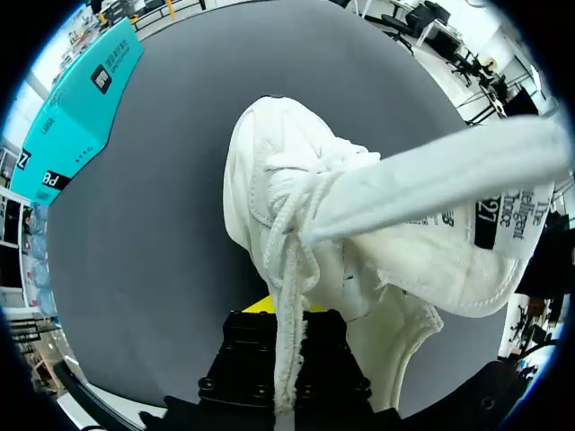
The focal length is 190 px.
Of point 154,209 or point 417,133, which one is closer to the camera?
point 154,209

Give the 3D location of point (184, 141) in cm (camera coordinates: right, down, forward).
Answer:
(-12.0, -9.5, 19.0)

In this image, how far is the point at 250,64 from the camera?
0.218 metres

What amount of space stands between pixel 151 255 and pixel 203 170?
4.32 inches

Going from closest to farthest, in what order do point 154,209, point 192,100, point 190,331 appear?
point 190,331
point 154,209
point 192,100

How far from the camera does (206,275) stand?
0.544 feet

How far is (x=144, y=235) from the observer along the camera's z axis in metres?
0.169

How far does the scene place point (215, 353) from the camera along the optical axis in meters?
0.151

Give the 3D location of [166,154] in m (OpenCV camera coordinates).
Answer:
(-0.143, -0.079, 0.186)

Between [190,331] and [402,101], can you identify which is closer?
[190,331]

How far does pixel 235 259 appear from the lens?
169 mm

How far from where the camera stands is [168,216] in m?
0.174

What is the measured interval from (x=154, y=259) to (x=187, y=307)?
0.204 ft

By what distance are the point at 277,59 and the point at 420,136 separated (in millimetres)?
249

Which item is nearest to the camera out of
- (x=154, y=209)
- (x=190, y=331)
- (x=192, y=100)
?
(x=190, y=331)

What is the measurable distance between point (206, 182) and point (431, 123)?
0.348 m

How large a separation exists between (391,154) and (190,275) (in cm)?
26.1

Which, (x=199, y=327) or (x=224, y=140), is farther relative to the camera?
(x=224, y=140)

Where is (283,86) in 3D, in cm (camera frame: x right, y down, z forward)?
(-0.3, -17.9, 20.9)

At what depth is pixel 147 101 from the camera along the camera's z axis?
20.4cm

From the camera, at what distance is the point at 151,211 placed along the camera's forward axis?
0.174 metres

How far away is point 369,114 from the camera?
0.674 ft

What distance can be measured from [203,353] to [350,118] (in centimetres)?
32.0
